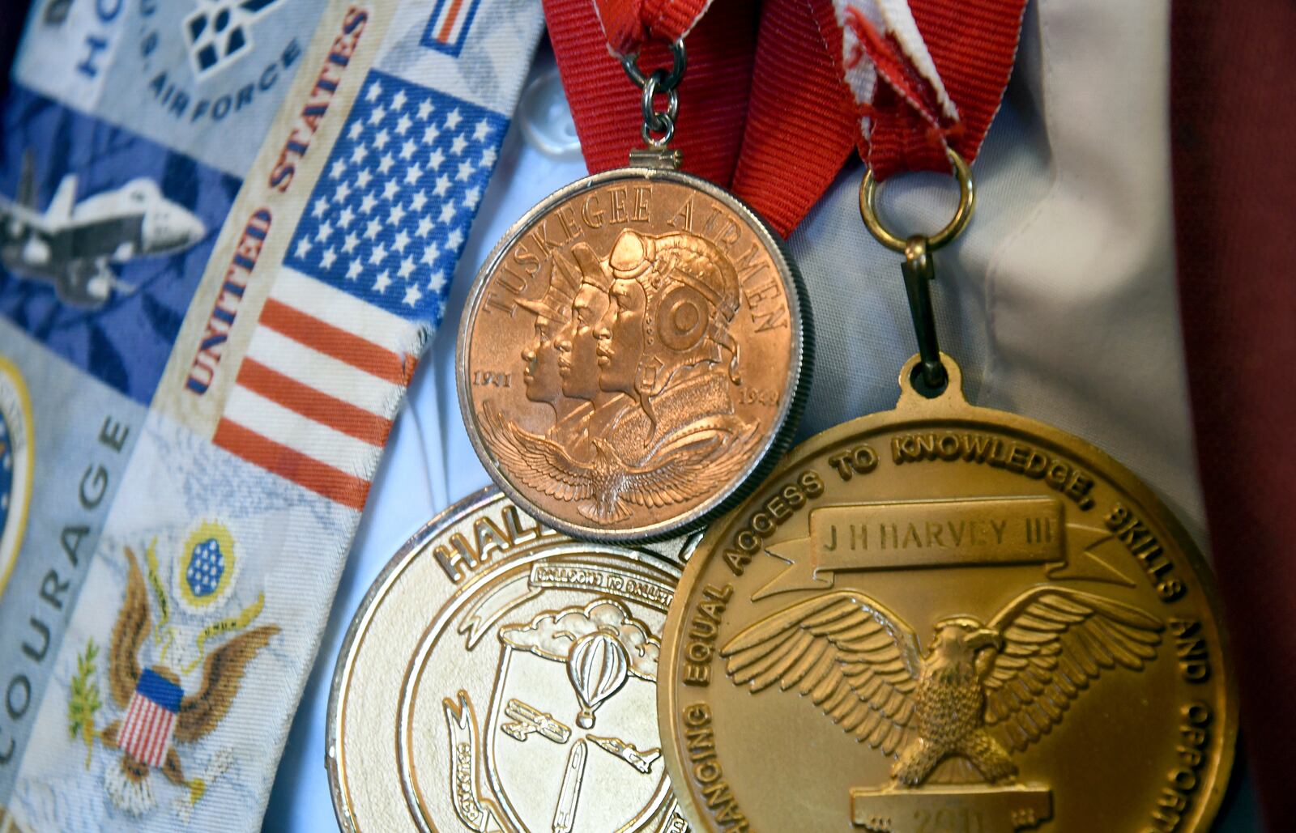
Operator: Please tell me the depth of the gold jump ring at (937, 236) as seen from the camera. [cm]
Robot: ~16.8 cm.
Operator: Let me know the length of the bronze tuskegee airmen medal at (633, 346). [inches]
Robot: ~2.2 in.
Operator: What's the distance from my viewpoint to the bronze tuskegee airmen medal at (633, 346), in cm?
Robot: ~17.0 cm.
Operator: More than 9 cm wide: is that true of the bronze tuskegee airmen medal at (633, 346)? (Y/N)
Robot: N.
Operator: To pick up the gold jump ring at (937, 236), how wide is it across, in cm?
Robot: ~1.2 cm.
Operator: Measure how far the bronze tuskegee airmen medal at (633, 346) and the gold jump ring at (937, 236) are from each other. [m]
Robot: ~0.036 m.
